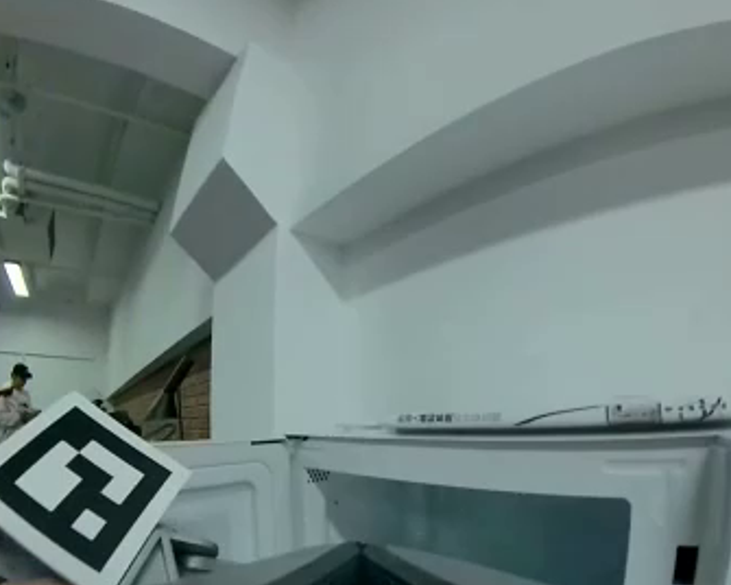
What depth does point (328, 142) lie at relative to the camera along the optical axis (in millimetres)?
770

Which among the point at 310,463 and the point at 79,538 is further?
the point at 310,463

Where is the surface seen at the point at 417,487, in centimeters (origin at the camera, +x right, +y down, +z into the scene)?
(8.0, 28.8, 42.9)

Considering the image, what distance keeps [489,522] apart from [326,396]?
0.449 m

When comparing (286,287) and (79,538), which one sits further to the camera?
(286,287)

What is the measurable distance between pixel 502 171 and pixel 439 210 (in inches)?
5.88

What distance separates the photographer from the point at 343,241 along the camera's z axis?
879 millimetres

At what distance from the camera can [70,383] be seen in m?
4.322

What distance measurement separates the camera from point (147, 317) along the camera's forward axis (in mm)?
2207

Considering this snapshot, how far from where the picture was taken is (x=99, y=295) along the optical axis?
186.22 inches

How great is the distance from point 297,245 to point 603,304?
649mm

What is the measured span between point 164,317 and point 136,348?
1.008m

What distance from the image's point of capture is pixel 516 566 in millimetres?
317

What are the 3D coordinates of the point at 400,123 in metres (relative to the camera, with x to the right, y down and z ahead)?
(0.062, -0.314, 0.611)

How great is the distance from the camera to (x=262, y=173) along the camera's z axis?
31.76 inches

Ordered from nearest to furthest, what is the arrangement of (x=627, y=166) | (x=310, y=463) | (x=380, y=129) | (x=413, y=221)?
(x=310, y=463) < (x=627, y=166) < (x=380, y=129) < (x=413, y=221)

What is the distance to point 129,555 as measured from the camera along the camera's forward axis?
0.068 meters

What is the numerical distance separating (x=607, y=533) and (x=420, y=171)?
2.133ft

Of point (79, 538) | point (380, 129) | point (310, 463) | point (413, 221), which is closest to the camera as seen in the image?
point (79, 538)

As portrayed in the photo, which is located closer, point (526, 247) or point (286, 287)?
point (526, 247)

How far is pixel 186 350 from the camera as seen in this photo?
5.443ft

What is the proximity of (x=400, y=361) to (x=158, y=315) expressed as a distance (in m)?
1.853

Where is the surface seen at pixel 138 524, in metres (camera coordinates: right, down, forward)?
(-0.079, 0.072, 0.079)
